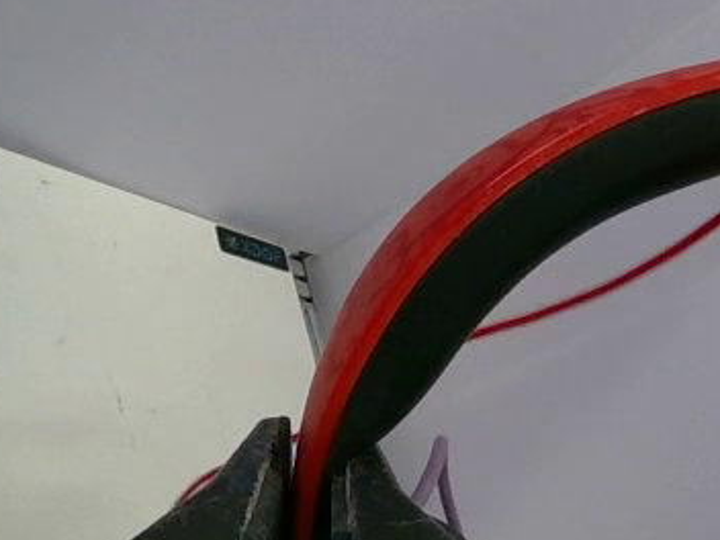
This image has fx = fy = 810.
### Find the headband. Give the pixel, then the depth in inches. Return JSON.
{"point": [526, 201], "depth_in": 4.4}

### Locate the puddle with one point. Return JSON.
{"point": null}

